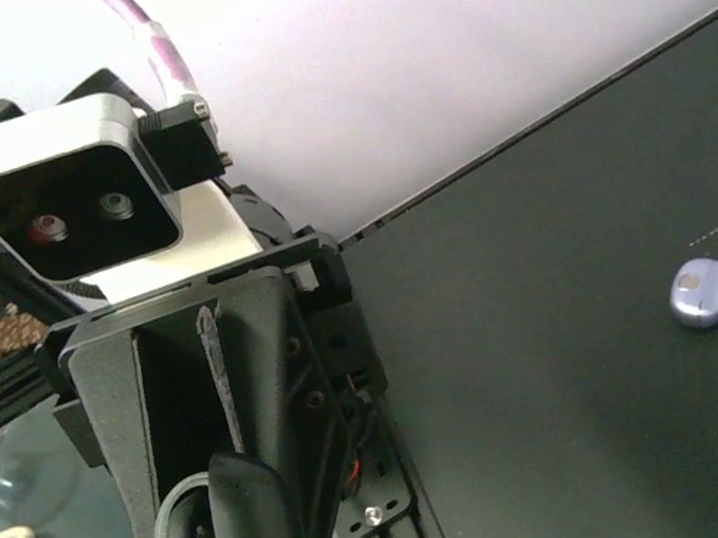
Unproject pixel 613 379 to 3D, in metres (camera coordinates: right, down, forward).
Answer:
(0.214, 0.092, 0.504)

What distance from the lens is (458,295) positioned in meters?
0.637

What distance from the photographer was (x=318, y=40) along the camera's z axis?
2.142 feet

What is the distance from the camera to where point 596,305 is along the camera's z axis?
553 millimetres

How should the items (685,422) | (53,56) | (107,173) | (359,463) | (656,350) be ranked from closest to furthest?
1. (107,173)
2. (685,422)
3. (656,350)
4. (359,463)
5. (53,56)

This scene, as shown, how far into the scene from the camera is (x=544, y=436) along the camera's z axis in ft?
1.653

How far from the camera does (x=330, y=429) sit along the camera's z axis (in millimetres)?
205

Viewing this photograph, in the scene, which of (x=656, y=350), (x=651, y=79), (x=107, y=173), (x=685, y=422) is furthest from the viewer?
(x=651, y=79)

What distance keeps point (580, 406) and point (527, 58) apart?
1.430 ft

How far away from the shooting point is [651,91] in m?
0.686

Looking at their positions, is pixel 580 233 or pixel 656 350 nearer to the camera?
pixel 656 350

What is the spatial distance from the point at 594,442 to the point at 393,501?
0.173 metres

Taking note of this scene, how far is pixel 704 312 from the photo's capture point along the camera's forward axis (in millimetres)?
478

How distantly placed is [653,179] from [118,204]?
1.883 feet

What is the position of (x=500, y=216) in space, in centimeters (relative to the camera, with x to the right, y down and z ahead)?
(15.8, -5.9, 67.9)

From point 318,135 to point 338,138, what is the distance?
2.4 centimetres

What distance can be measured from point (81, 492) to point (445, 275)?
452 millimetres

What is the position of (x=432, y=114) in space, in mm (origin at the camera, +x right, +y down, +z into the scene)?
(90, -187, 741)

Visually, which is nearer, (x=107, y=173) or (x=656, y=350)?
(x=107, y=173)

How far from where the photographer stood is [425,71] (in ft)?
2.315

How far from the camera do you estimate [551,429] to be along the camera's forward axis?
50.4 centimetres

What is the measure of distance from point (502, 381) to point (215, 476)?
42.9 cm

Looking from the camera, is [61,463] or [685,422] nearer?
[685,422]
